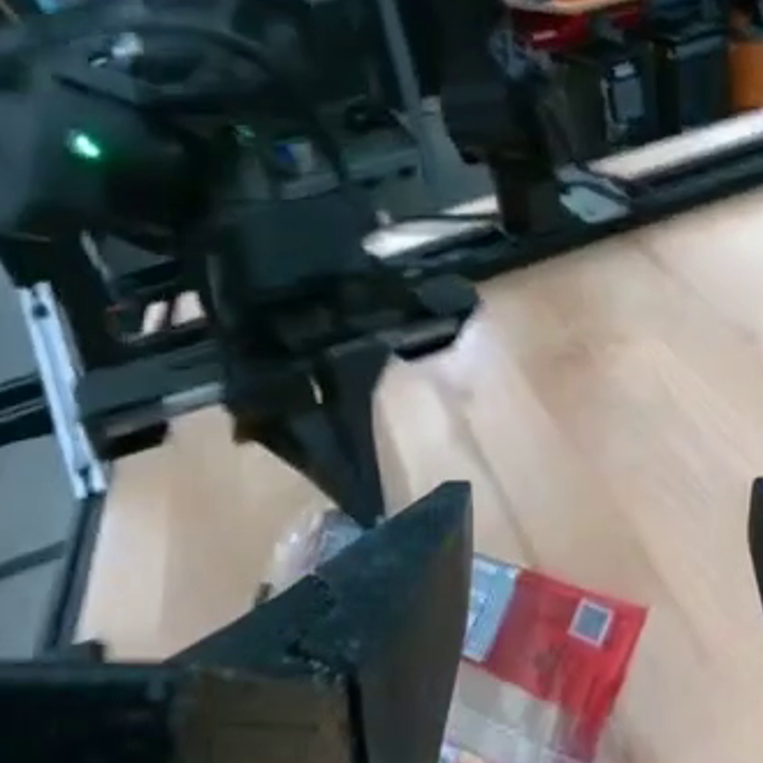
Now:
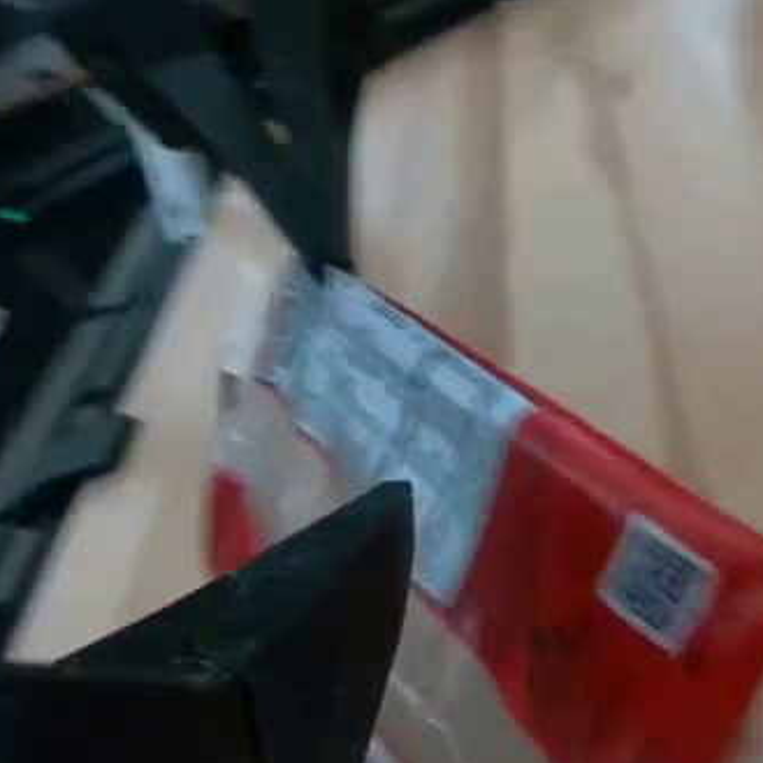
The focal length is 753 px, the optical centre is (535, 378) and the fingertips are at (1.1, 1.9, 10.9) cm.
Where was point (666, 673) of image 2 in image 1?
[598, 654]
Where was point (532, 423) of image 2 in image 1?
[526, 572]
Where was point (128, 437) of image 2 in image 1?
[101, 652]
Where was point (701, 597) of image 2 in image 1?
[608, 625]
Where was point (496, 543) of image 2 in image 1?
[509, 628]
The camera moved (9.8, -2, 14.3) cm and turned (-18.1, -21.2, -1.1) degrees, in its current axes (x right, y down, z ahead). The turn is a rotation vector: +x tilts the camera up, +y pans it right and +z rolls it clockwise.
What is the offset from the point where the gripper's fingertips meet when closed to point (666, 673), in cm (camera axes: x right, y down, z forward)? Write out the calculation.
Same point in image 1: (598, 654)
Lens distortion: small
With the camera's turn undone = (598, 654) rotated by (18.1, 21.2, 1.1) degrees = (886, 421)
Parallax in y = 421 − 673 = -252 px
Pixels from centre = 421 − 378 = 43 px
Depth = (focal length × move down − pixels from centre × move ahead) ÷ parallax = (753 × (-2) − 43 × 14.3) ÷ (-252) = (-1506 − 614.9) ÷ (-252) = -2120.9 ÷ (-252) = 8.4 cm
Right of the camera = (x − centre x) × depth ÷ focal length = (666 − 535) × 8.4 ÷ 753 = 1.5 cm
Down from the camera = (y − centre y) × depth ÷ focal length = (673 − 378) × 8.4 ÷ 753 = 3.3 cm
Offset = (right, down, depth) − fingertips = (1.5, 3.3, 8.4) − (1.1, 1.9, 10.9) = (0.4, 1.4, -2.5) cm
Between the fingers? maybe
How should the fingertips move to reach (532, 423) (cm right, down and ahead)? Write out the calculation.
Same point in image 1: (526, 572)
Lens distortion: small
With the camera's turn undone = (526, 572) rotated by (18.1, 21.2, 1.1) degrees = (813, 334)
Parallax in x = 813 − 532 = 281 px
Pixels from centre = 813 − 535 = 278 px
Depth = (focal length × move right − pixels from centre × move ahead) ÷ parallax = (753 × 9.8 − 278 × 14.3) ÷ 281 = (7379.4 − 3975.4) ÷ 281 = 3404 ÷ 281 = 12.1 cm
Right of the camera = (x − centre x) × depth ÷ focal length = (532 − 535) × 12.1 ÷ 753 = 0.0 cm
Down from the camera = (y − centre y) × depth ÷ focal length = (423 − 378) × 12.1 ÷ 753 = 0.7 cm
Offset = (right, down, depth) − fingertips = (0.0, 0.7, 12.1) − (1.1, 1.9, 10.9) = (-1.1, -1.2, 1.2) cm
Between the fingers? no
